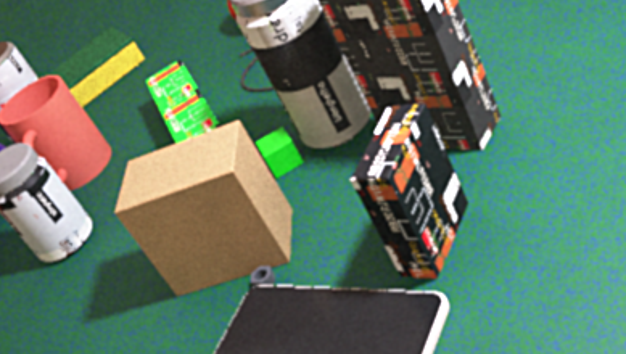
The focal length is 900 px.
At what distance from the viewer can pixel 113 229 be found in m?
0.819

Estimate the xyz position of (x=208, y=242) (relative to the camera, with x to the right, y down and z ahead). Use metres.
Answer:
(-0.078, 0.049, 0.667)

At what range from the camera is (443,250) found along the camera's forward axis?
24.13 inches

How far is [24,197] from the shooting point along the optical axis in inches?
30.15

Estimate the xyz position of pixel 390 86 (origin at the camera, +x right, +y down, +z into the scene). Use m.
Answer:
(0.057, -0.067, 0.683)

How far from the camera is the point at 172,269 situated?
0.686 metres

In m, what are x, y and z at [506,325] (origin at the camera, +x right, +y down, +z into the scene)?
(0.116, 0.090, 0.554)

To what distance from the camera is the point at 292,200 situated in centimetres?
73.7

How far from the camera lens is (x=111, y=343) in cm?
69.5

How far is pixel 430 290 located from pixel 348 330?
0.061 metres

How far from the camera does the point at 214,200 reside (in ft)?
2.105

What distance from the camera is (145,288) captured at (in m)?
0.730

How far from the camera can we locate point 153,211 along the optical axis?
64.9 cm
